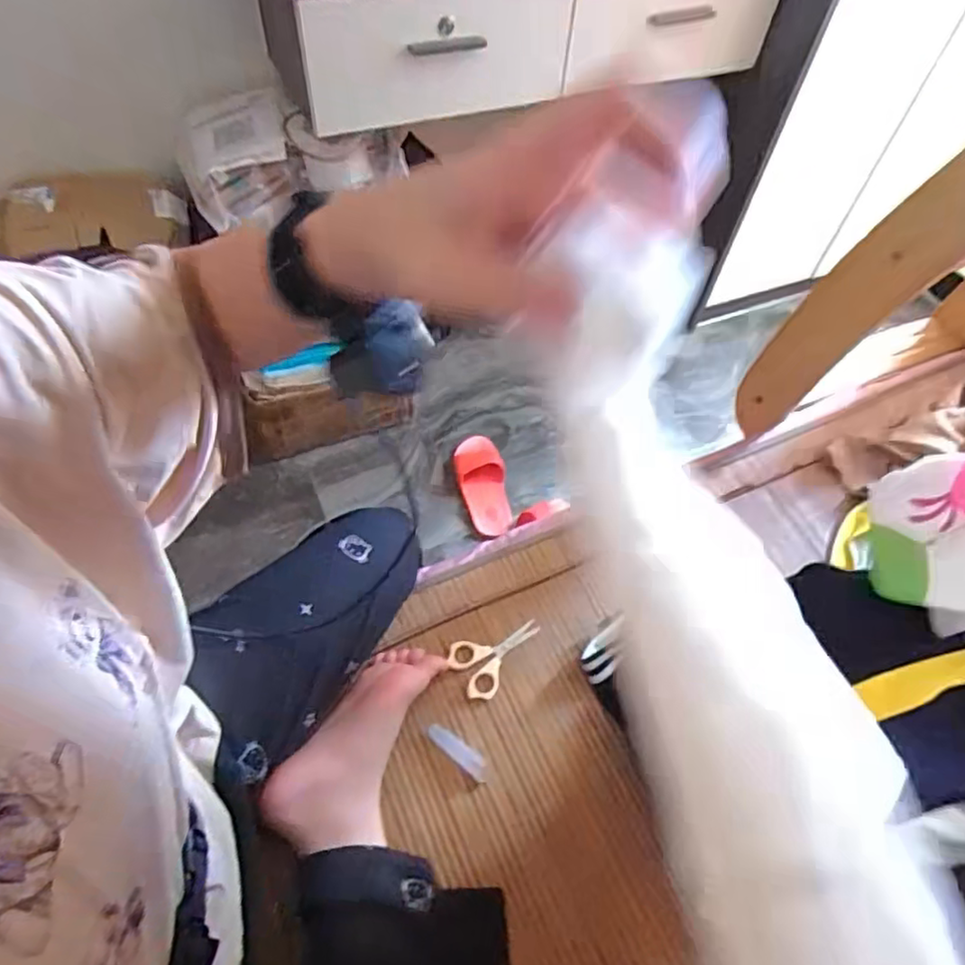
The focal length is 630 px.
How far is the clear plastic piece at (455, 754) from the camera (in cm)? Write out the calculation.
Edges: (428, 727), (485, 781)
Physical span across the line of sight ≈ 8.1 cm
Span in pixels = sqrt((485 - 428)^2 + (781 - 727)^2) = 79 px
Distance from the camera = focal length * physical span / span in pixels = 630 * 8.1 / 79 = 64.6 cm
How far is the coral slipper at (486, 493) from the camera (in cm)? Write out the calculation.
Edges: (471, 436), (494, 538)
Physical span across the line of sight ≈ 21.1 cm
Span in pixels = sqrt((494 - 471)^2 + (538 - 436)^2) = 105 px
Distance from the camera = focal length * physical span / span in pixels = 630 * 21.1 / 105 = 126.6 cm
